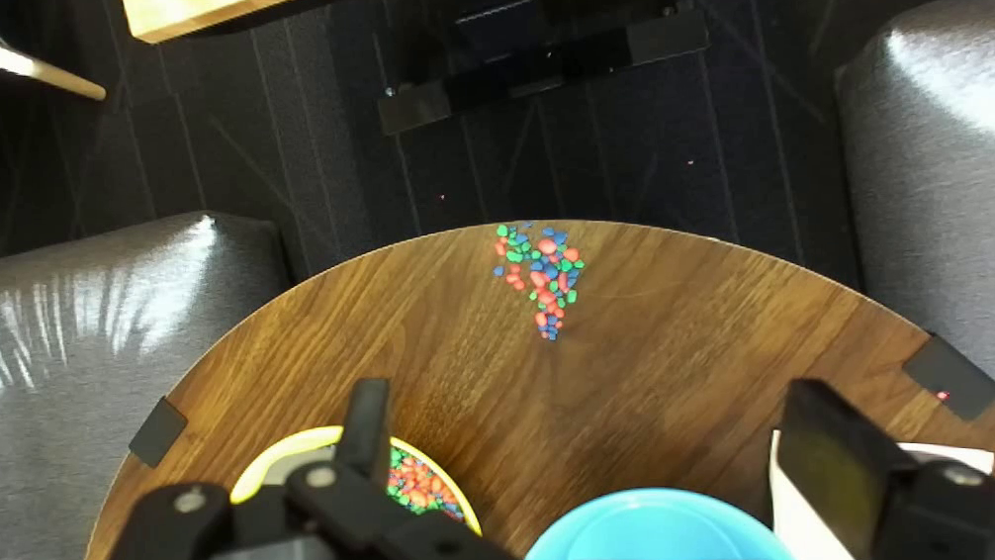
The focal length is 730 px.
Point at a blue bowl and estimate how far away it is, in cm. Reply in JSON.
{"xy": [647, 526], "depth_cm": 46.4}
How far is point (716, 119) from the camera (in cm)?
136.6
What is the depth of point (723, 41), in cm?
134.5
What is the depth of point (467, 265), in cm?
47.6
